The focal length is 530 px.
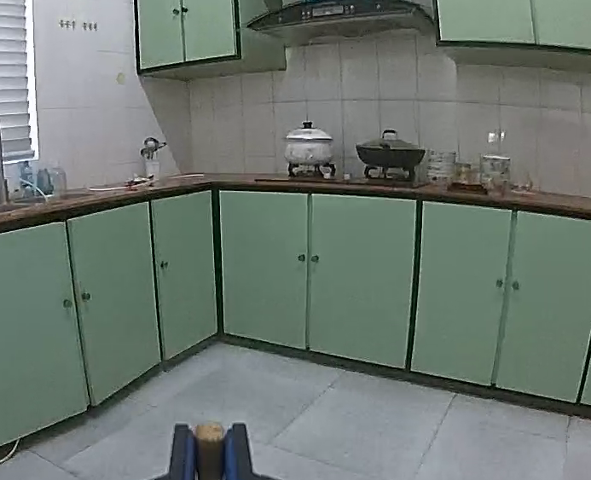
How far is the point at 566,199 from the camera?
1848 millimetres

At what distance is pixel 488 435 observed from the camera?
1.653 metres

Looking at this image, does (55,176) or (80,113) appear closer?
(55,176)

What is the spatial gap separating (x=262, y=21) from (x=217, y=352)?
1.515 m

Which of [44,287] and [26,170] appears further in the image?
[26,170]

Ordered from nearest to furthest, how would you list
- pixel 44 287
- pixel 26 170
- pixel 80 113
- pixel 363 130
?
pixel 44 287 → pixel 26 170 → pixel 80 113 → pixel 363 130

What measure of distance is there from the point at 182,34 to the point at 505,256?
69.19 inches

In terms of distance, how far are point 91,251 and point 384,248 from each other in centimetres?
109.0

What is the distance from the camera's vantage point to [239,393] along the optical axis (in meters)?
1.964

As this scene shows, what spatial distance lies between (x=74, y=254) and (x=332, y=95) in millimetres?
1509

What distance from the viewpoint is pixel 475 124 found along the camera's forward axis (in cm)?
225.0

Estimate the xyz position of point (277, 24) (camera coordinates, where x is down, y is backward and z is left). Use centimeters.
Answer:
(-94.6, -215.6, 4.9)

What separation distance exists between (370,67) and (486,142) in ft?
2.137

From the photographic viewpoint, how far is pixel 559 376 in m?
1.749

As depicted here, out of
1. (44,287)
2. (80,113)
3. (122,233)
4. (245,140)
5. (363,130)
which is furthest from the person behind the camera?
(245,140)

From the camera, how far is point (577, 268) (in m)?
1.666

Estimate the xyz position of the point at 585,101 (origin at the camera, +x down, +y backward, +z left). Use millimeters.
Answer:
(-639, -1988, -1283)

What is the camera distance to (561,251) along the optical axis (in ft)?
5.547

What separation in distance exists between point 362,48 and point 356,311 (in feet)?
4.158

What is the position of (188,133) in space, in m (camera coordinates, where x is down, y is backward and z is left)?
(-0.625, -2.944, 0.598)

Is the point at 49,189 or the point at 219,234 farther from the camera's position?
the point at 219,234

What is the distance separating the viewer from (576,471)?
1.405 metres

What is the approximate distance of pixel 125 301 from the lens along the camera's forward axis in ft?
6.120
